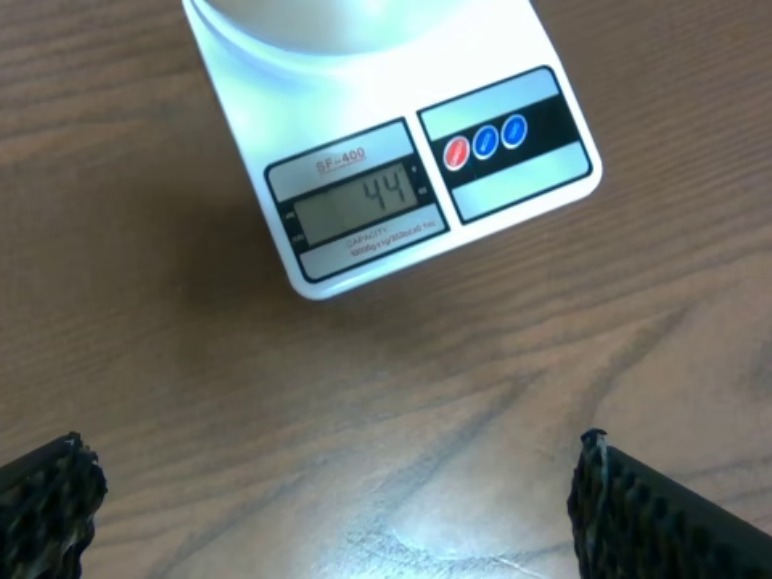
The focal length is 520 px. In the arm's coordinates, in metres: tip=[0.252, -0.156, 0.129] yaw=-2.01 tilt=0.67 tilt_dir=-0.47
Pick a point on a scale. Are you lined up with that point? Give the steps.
Scale: pixel (402, 177)
Where the gripper would land if it went straight down: (326, 432)
Error right in the image ≈ 0.032 m
Error up in the image ≈ 0.110 m
Image right, in the arm's axes = (cos(yaw), sin(yaw)) = (cos(-2.01), sin(-2.01)) = (-0.425, -0.905)
Image up, in the arm's axes = (-sin(yaw), cos(yaw)) = (0.905, -0.425)
Move = error right × image right + error up × image up = 0.032 × (-0.425, -0.905) + 0.110 × (0.905, -0.425) = (0.086, -0.076) m
Target = tip + move = (0.252, -0.156) + (0.086, -0.076) = (0.338, -0.232) m
Distance to move = √(0.086² + (-0.076)²) = 0.115 m
Lined up (within 0.02 m)? 0.115 ≥ 0.02, so no
